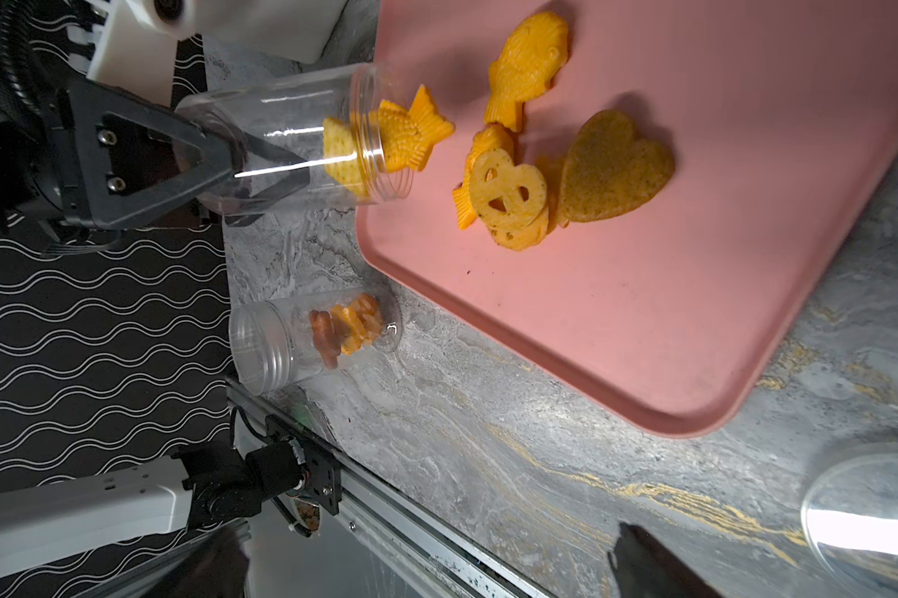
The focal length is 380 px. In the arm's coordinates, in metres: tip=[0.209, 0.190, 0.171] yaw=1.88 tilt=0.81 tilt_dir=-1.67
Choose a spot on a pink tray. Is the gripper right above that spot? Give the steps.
Pink tray: at (652, 304)
Going straight down, the gripper lands at: (638, 395)
Gap right in the image ≈ 0.003 m
Gap up in the image ≈ 0.047 m
Image right, in the arm's axes = (cos(yaw), sin(yaw)) = (cos(1.88), sin(1.88)) = (-0.304, 0.953)
Image up, in the arm's axes = (-sin(yaw), cos(yaw)) = (-0.953, -0.304)
Move = gap right × image right + gap up × image up = 0.003 × (-0.304, 0.953) + 0.047 × (-0.953, -0.304) = (-0.046, -0.011) m
Target = tip + move = (0.209, 0.190) + (-0.046, -0.011) = (0.163, 0.179) m
Distance to move = √((-0.046)² + (-0.011)²) = 0.047 m
Lined up (within 0.02 m)? 0.047 ≥ 0.02, so no
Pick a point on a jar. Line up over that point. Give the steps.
Jar: at (296, 337)
Going straight down, the gripper lands at: (638, 395)
Gap right in the image ≈ -0.211 m
Gap up in the image ≈ 0.015 m
Image right, in the arm's axes = (cos(yaw), sin(yaw)) = (cos(1.88), sin(1.88)) = (-0.304, 0.953)
Image up, in the arm's axes = (-sin(yaw), cos(yaw)) = (-0.953, -0.304)
Move = gap right × image right + gap up × image up = -0.211 × (-0.304, 0.953) + 0.015 × (-0.953, -0.304) = (0.050, -0.206) m
Target = tip + move = (0.209, 0.190) + (0.050, -0.206) = (0.259, -0.016) m
Distance to move = √(0.050² + (-0.206)²) = 0.212 m
Lined up already (within 0.02 m)? 0.212 ≥ 0.02, so no
